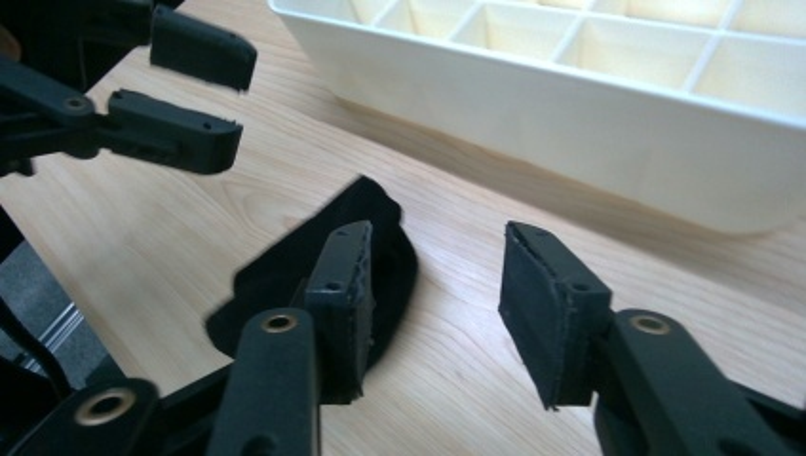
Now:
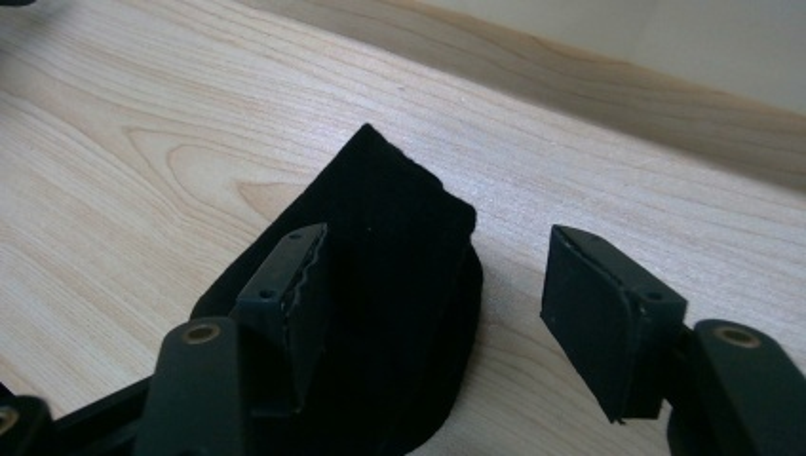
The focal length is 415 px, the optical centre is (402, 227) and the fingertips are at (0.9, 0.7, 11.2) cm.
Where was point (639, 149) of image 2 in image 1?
[531, 211]
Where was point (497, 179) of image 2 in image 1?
[441, 223]
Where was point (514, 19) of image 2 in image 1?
[463, 134]
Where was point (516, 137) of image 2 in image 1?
[457, 200]
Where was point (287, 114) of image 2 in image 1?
[323, 179]
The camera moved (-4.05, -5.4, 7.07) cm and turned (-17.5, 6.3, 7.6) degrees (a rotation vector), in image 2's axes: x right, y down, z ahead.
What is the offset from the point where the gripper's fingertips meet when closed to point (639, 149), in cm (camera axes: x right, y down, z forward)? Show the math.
In image 1: (531, 211)
Lens distortion: small
Corrected for the turn = (531, 211) rotated by (17.5, -6.3, -7.6) degrees = (477, 66)
Parallax in x = 477 − 639 = -162 px
Pixels from centre = 477 − 402 = 75 px
Depth = (focal length × move right − pixels from centre × move ahead) / parallax = (415 × (-4.05) − 75 × 7.07) / (-162) = (-1680.75 − 530.25) / (-162) = -2211 / (-162) = 13.6 cm
Right of the camera = (x − centre x) × depth / focal length = (639 − 402) × 13.6 / 415 = 7.8 cm
Down from the camera = (y − centre y) × depth / focal length = (149 − 227) × 13.6 / 415 = -2.6 cm
Offset = (right, down, depth) − fingertips = (7.8, -2.6, 13.6) − (0.9, 0.7, 11.2) = (6.9, -3.3, 2.4) cm
Between the fingers? no
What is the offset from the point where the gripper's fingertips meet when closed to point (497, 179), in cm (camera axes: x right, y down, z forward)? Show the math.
In image 1: (441, 223)
Lens distortion: small
Corrected for the turn = (441, 223) rotated by (17.5, -6.3, -7.6) degrees = (386, 90)
Parallax in x = 386 − 497 = -111 px
Pixels from centre = 386 − 402 = -16 px
Depth = (focal length × move right − pixels from centre × move ahead) / parallax = (415 × (-4.05) − (-16) × 7.07) / (-111) = (-1680.75 − (-113.12)) / (-111) = -1567.63 / (-111) = 14.1 cm
Right of the camera = (x − centre x) × depth / focal length = (497 − 402) × 14.1 / 415 = 3.2 cm
Down from the camera = (y − centre y) × depth / focal length = (179 − 227) × 14.1 / 415 = -1.6 cm
Offset = (right, down, depth) − fingertips = (3.2, -1.6, 14.1) − (0.9, 0.7, 11.2) = (2.3, -2.3, 2.9) cm
Between the fingers? no
